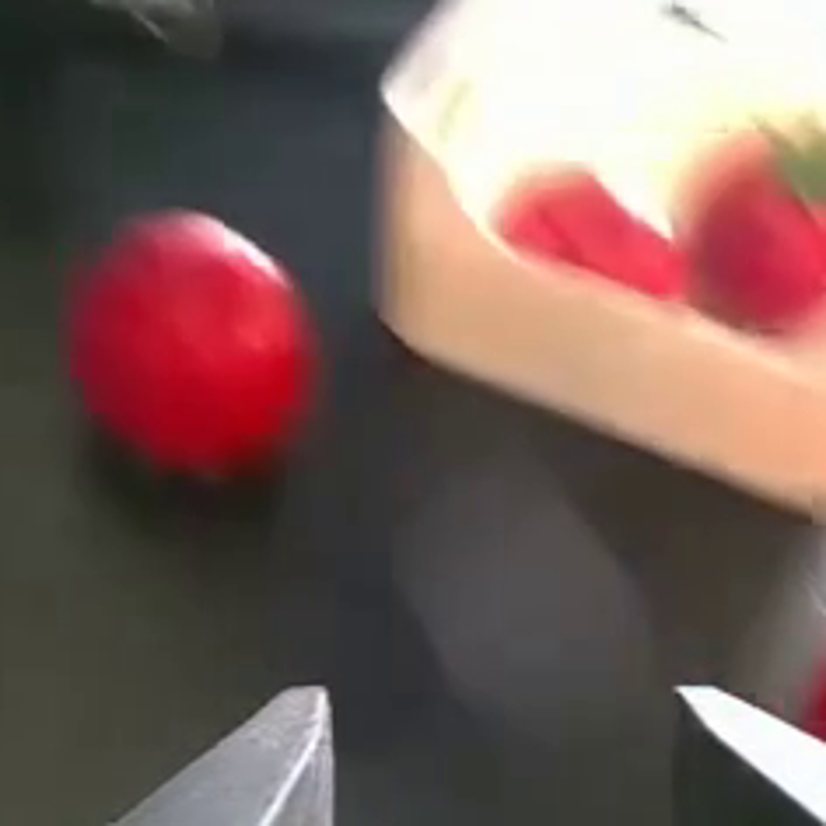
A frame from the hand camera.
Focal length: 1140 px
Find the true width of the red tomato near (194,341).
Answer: 7cm
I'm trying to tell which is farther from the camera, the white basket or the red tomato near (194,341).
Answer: the white basket
